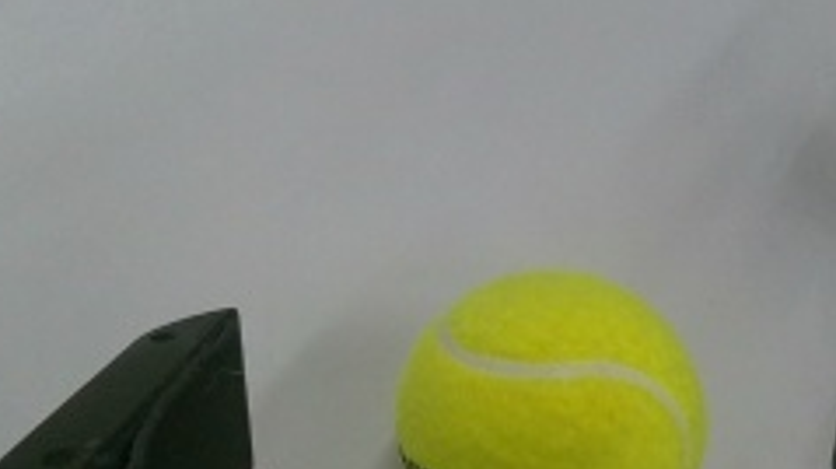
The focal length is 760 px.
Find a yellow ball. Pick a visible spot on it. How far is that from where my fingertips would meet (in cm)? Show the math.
Where the fingertips would meet: at (533, 357), depth ≈ 11.2 cm
Yellow ball: at (550, 425), depth ≈ 13.5 cm
Ahead = object depth - fingertip depth = 13.5 - 11.2 = 2.3 cm
Right of the fingertips ≈ 0.5 cm
Down from the fingertips ≈ 1.3 cm
Distance = √(ahead² + right² + down²) = √(2.3² + 0.5² + 1.3²) = 2.7 cm
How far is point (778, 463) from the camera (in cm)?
21.7
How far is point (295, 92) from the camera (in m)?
0.24
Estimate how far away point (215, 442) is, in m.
0.09
